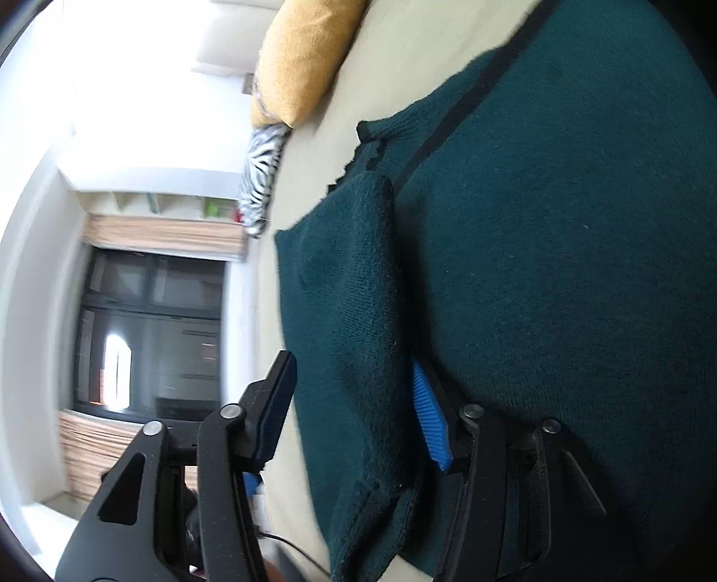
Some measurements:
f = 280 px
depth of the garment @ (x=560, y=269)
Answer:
It's roughly 69 mm from the lens.
